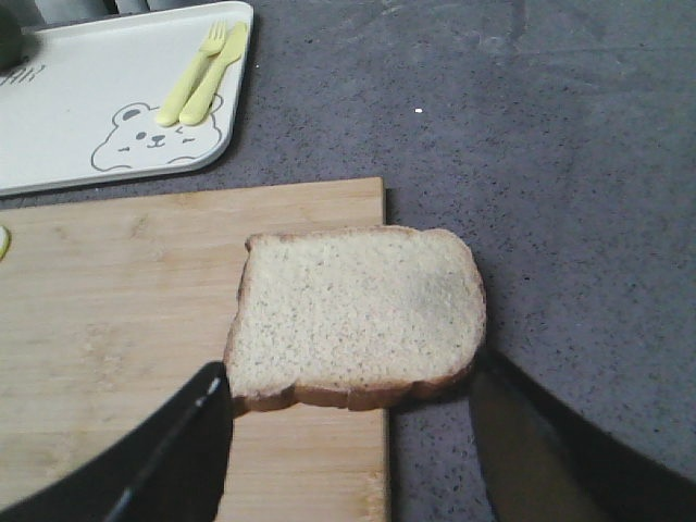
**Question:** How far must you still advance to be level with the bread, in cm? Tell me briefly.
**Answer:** Along the tool axis, the bread sits beyond the tool tip by 15.9 centimeters.

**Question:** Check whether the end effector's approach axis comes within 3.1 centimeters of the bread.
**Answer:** no

